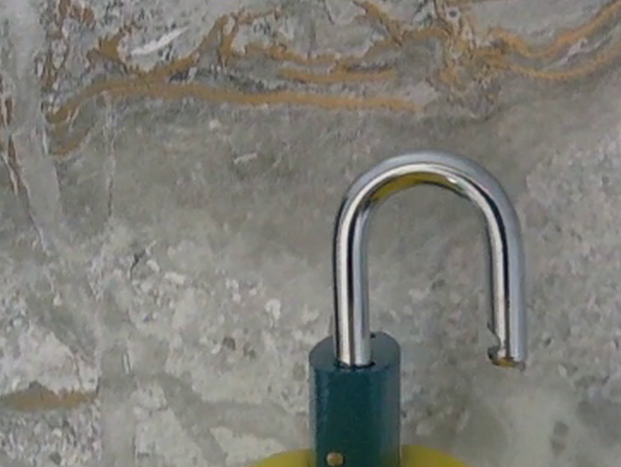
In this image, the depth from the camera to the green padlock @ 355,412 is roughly 3 inches.
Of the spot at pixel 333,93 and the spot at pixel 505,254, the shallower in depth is the spot at pixel 505,254.
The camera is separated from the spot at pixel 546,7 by 4 inches.
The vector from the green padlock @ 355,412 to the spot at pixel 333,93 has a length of 2 inches.
